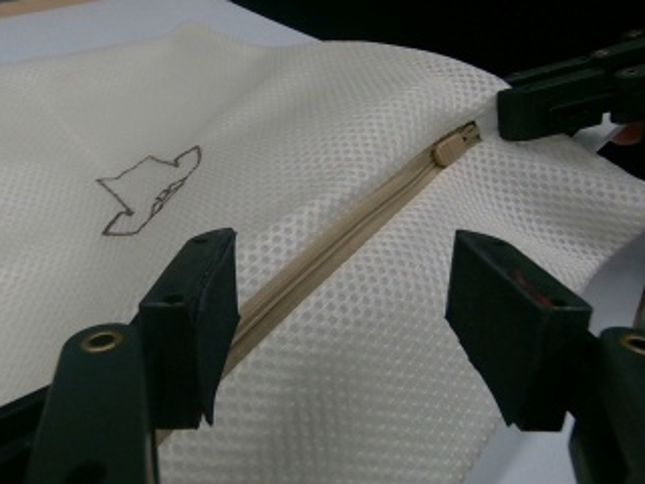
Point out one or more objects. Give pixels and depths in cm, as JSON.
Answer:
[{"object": "zipper", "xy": [349, 228], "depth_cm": 16.5}]

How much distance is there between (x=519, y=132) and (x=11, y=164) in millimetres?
265

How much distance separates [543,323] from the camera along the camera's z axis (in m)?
0.070

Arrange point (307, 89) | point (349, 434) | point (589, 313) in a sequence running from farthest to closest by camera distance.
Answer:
point (307, 89)
point (349, 434)
point (589, 313)

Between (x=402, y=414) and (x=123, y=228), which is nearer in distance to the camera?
(x=402, y=414)

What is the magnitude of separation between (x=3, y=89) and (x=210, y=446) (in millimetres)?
291

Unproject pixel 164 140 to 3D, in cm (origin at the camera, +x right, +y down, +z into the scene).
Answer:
(-10.0, -6.4, 27.2)

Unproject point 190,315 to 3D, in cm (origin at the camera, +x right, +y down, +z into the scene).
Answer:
(-2.1, 1.2, 6.9)

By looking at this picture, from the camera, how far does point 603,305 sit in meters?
0.246

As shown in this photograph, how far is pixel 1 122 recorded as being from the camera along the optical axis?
10.21 inches

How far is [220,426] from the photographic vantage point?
13.0 cm

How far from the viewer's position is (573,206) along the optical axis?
19.6cm

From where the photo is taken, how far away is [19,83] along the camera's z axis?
0.289 metres

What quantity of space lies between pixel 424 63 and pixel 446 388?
0.150m

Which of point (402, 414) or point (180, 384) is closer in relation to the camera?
point (180, 384)

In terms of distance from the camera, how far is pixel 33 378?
159 mm

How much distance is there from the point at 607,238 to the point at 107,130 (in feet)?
0.928

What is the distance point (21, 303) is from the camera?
0.588ft
